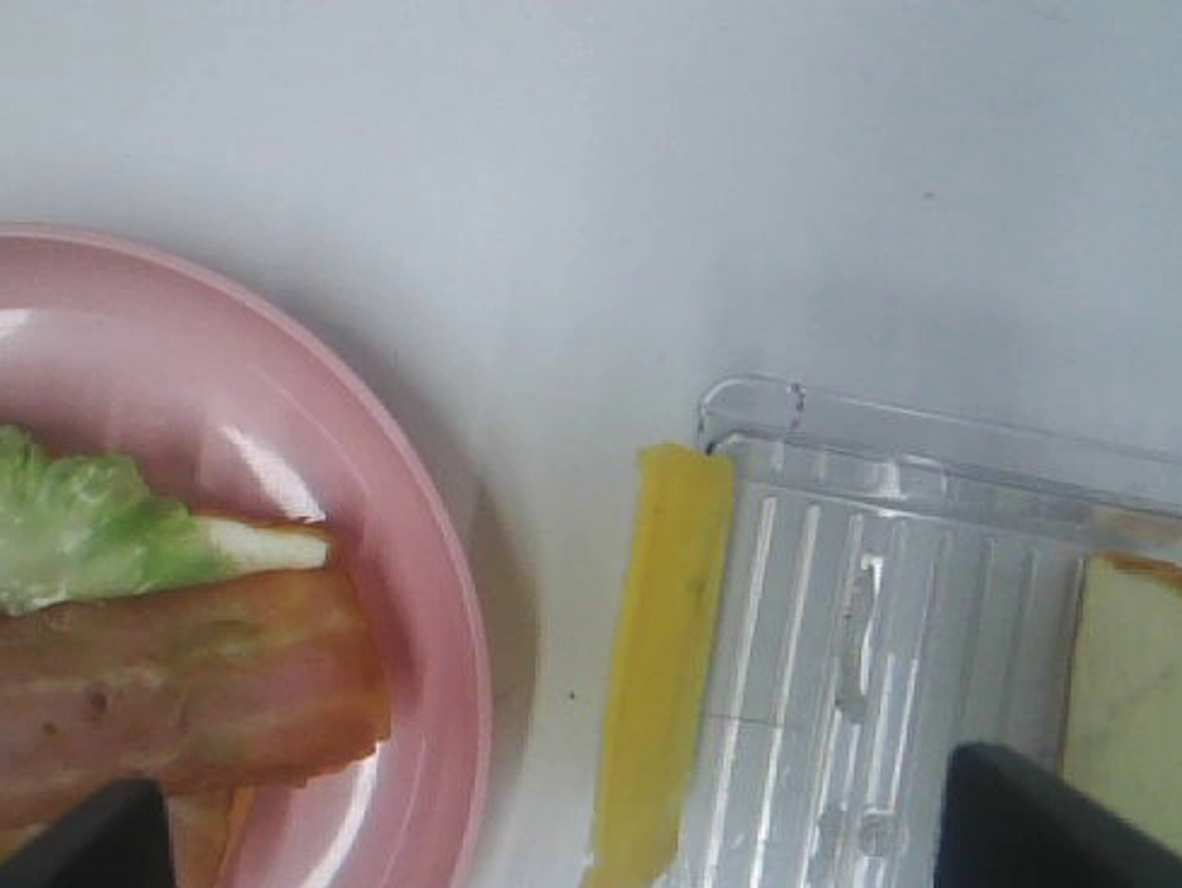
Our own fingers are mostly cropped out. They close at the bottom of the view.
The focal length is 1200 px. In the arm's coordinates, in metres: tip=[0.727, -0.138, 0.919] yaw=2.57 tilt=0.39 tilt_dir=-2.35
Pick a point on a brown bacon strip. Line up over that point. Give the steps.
Brown bacon strip: at (223, 686)
Spot straight below the gripper: (465, 686)
Error right in the image ~ -0.051 m
Error up in the image ~ 0.002 m
Image right, in the arm's axes = (cos(yaw), sin(yaw)) = (cos(2.57), sin(2.57)) = (-0.841, 0.541)
Image up, in the arm's axes = (-sin(yaw), cos(yaw)) = (-0.541, -0.841)
Move = error right * image right + error up * image up = -0.051 * (-0.841, 0.541) + 0.002 * (-0.541, -0.841) = (0.042, -0.029) m
Target = tip + move = (0.727, -0.138) + (0.042, -0.029) = (0.769, -0.167) m
Length of the move = sqrt(0.042**2 + (-0.029)**2) = 0.051 m
Lined up before moving (within 0.02 m)? 0.051 >= 0.02, so no
